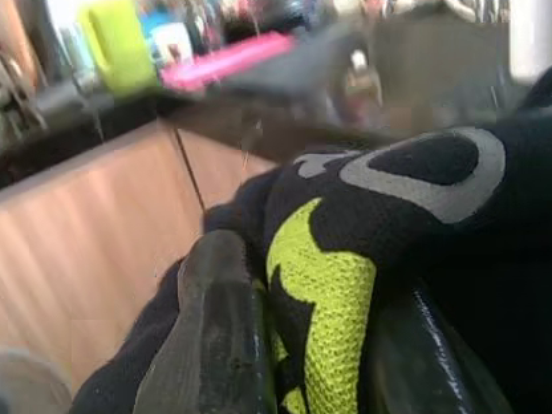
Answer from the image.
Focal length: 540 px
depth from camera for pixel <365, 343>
62 mm
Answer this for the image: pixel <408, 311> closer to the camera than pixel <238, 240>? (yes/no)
Yes
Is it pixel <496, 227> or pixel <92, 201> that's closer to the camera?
Pixel <496, 227>
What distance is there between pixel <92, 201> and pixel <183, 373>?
1109 mm
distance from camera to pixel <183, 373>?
59 mm
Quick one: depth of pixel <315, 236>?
67 mm
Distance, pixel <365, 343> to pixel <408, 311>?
6 mm
